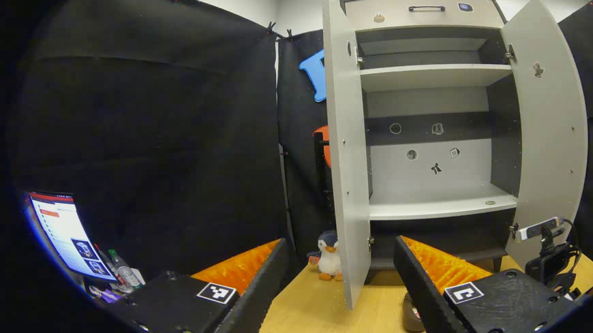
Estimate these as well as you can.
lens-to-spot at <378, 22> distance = 51.0 centimeters
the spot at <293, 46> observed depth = 125.8 centimeters
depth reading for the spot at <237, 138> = 108.9 centimeters
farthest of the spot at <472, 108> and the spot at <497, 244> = the spot at <472, 108>
